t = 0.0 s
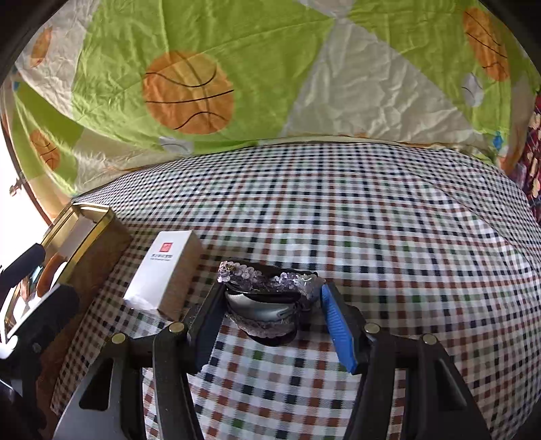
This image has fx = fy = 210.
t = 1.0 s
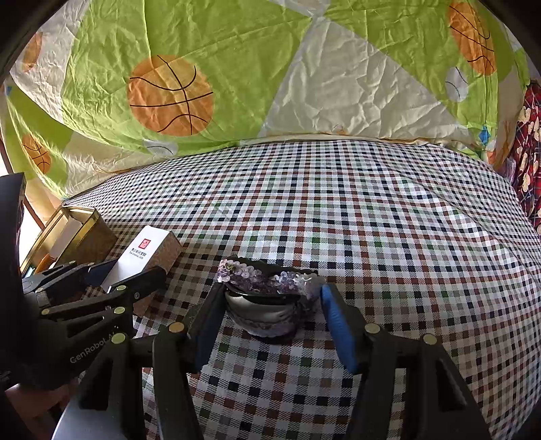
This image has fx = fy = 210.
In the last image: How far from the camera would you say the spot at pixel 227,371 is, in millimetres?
108 mm
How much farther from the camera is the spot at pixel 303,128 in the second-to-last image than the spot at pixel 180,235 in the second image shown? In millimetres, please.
84 mm
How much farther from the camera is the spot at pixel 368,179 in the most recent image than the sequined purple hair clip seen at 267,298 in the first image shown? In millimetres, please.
119 mm
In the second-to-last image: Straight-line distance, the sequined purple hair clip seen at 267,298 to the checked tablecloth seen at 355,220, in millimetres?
123 mm
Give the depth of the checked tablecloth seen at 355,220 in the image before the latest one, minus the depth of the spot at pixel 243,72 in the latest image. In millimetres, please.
-39 mm
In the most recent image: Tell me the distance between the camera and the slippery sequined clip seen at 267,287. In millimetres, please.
117 mm
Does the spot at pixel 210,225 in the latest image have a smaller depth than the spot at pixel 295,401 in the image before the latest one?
no
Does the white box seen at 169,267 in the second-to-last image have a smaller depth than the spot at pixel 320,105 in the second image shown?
yes
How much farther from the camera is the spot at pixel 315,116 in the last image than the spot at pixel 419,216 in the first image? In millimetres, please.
99 mm
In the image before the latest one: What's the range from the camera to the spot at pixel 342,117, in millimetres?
264 mm
